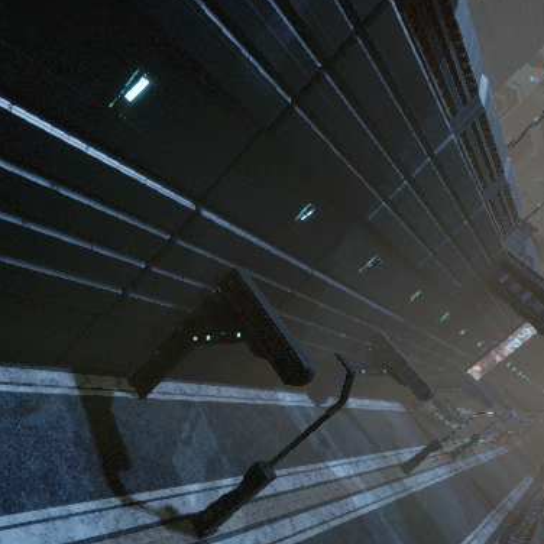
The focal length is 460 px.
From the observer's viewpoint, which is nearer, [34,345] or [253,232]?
[34,345]

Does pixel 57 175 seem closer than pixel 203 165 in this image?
Yes

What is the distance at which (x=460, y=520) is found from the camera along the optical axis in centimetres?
2742

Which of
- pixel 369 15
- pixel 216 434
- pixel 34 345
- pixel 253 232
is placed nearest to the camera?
pixel 369 15

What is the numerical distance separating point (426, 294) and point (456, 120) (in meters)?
10.8

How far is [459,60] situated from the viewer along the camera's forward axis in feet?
42.7

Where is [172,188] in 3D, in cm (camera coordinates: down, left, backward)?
(-190, 226, -1021)

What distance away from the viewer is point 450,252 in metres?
20.9

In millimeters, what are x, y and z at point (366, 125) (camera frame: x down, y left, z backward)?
(-3860, -2426, -12146)

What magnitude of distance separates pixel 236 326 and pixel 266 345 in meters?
1.13

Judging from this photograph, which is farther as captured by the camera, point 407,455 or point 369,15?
point 407,455

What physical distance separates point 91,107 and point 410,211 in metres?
11.7

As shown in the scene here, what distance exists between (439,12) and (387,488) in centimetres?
2023

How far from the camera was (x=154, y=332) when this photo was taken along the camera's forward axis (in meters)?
13.4

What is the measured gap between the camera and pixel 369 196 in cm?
1421

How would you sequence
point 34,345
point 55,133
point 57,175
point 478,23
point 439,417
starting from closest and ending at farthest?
point 55,133, point 57,175, point 34,345, point 478,23, point 439,417

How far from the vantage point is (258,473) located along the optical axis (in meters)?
11.3

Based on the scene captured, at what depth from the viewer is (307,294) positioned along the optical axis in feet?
55.7

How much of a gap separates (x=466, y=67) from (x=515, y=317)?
94.8 feet

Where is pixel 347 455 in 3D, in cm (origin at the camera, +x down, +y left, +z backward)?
(841, -341, -2242)

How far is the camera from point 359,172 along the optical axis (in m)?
13.5

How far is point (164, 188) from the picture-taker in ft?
31.9

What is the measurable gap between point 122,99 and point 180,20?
1.65 metres
